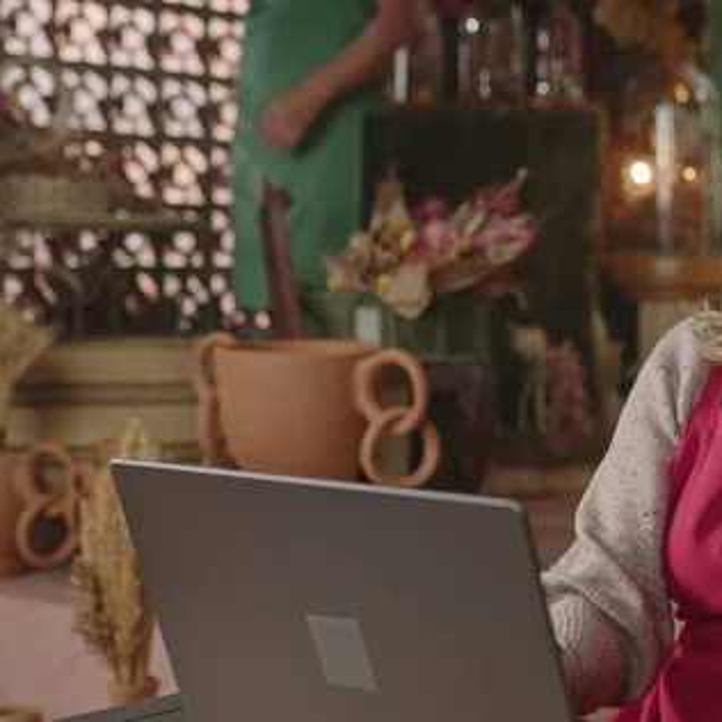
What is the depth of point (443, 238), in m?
3.328
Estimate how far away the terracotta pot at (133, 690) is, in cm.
249.9
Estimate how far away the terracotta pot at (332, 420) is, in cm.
281.6
